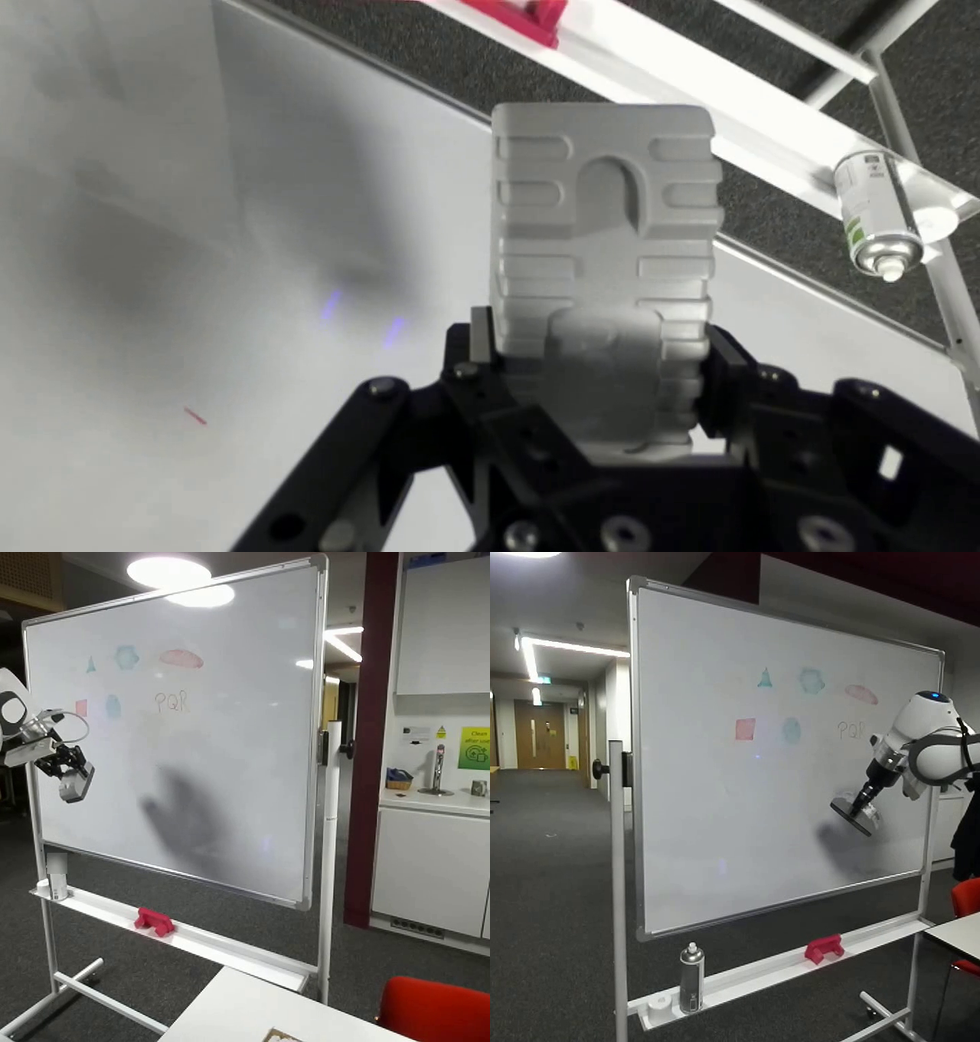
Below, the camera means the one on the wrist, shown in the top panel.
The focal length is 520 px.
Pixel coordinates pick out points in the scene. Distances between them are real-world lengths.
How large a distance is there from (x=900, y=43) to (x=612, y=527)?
1.500 metres

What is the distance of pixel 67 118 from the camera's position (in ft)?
1.309

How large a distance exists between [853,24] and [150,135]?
4.483 ft

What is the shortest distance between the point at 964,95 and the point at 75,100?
1.632 metres

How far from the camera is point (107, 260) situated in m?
0.365

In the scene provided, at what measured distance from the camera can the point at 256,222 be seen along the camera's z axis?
0.410 m

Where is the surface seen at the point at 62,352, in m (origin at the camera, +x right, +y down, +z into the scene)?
(-0.264, 0.048, 0.329)

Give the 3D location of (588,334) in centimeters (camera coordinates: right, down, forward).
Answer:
(2.8, 1.6, 13.8)

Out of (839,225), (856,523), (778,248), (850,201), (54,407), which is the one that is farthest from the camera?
(778,248)

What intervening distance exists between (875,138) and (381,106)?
136.6 centimetres

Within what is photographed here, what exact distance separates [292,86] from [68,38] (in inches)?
6.79

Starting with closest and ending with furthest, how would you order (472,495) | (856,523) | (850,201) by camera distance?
(856,523) → (472,495) → (850,201)

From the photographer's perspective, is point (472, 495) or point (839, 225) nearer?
point (472, 495)

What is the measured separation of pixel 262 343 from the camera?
1.205ft

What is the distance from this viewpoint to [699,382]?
14.1cm

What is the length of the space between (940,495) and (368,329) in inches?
13.63

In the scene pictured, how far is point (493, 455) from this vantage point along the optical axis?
3.67 inches

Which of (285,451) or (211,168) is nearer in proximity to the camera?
(285,451)

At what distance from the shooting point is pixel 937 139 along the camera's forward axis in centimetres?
127.9

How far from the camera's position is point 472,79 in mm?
1521

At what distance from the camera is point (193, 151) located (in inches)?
16.50

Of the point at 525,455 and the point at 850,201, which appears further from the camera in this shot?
the point at 850,201

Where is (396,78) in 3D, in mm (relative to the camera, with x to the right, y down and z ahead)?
(-84, -192, 511)
